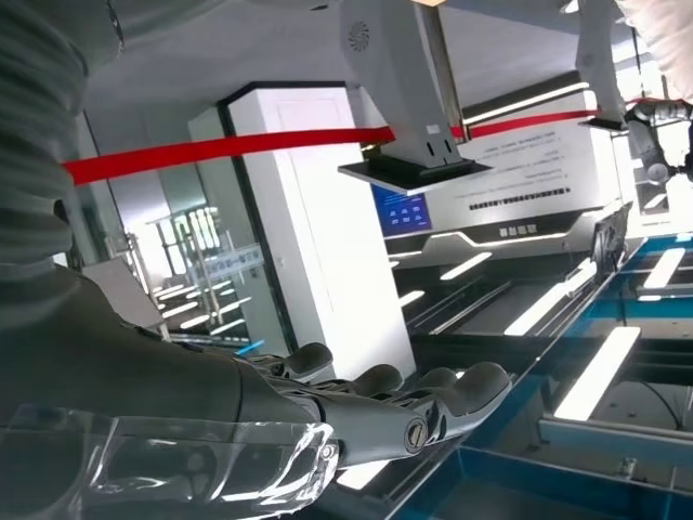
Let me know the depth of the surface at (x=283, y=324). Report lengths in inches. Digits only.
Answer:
159.3
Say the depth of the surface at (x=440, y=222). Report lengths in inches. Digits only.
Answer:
343.7
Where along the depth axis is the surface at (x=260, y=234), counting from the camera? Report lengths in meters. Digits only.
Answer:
3.965
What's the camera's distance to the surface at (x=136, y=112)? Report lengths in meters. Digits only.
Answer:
3.510
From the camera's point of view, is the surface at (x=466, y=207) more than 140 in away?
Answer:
yes
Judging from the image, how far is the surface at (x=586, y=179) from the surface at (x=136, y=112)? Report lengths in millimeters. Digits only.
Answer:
6279
